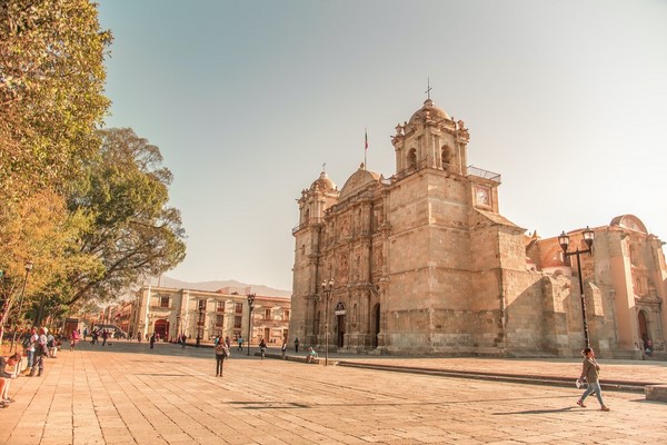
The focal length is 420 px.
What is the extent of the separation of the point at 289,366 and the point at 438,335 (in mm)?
9652

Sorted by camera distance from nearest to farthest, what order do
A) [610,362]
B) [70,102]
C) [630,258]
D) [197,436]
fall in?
1. [197,436]
2. [70,102]
3. [610,362]
4. [630,258]

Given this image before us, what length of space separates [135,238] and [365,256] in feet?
53.8

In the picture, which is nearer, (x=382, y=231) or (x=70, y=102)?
(x=70, y=102)

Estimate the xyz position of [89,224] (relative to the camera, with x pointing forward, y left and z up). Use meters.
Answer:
(24.30, 13.96, -0.10)

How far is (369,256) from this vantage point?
107ft

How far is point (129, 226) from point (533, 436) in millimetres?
27881

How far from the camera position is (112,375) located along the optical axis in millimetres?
13352

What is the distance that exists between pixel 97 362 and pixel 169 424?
583 inches

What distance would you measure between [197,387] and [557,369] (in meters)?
13.0

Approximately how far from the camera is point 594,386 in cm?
858

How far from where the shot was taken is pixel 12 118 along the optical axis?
8.01 metres

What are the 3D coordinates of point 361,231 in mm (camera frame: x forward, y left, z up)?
(33125, -2212, -737)

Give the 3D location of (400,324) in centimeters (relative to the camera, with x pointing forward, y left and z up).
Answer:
(2677, -424, -641)

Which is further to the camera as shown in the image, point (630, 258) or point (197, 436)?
point (630, 258)

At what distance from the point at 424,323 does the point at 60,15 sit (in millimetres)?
22519

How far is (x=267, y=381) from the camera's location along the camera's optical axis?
13.0m

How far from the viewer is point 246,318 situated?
61.2m

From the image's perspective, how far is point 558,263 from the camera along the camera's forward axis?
121 ft

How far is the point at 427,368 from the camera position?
16625 mm

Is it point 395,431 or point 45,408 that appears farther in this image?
point 45,408

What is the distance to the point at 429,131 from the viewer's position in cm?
2816

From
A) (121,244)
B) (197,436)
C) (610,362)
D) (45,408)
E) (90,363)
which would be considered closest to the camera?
(197,436)
